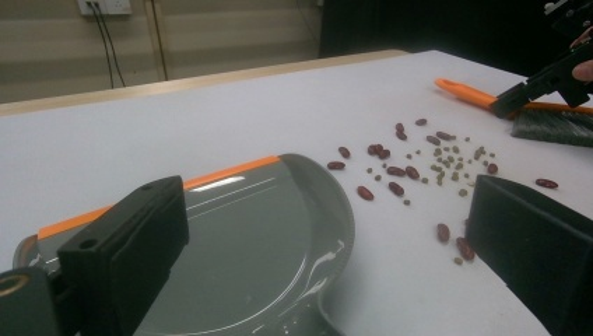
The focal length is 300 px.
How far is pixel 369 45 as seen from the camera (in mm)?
1489

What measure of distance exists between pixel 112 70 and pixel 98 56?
0.069 metres

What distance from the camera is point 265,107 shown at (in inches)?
14.66

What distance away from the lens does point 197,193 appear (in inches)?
8.85

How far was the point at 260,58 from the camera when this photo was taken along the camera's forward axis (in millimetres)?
1656

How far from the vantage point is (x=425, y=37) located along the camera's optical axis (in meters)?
1.147

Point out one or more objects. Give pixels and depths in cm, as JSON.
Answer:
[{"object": "dustpan", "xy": [245, 238], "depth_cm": 19.8}, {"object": "brush", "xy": [553, 126], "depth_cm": 34.9}]

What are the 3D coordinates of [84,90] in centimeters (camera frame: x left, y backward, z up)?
(86.0, -122.0, 31.6)

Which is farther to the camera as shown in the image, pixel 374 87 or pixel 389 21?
pixel 389 21

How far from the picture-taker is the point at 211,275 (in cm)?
17.5

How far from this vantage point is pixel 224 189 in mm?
233

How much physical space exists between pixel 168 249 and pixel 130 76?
1470mm

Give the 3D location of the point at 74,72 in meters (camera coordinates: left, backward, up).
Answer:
(0.868, -1.176, 0.376)

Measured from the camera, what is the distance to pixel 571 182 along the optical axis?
0.915 feet

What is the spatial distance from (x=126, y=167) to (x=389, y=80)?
39.7 cm

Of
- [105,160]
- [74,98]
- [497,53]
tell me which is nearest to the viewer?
[105,160]

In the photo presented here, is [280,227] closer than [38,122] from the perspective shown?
Yes

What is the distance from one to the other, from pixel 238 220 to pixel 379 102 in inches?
10.90
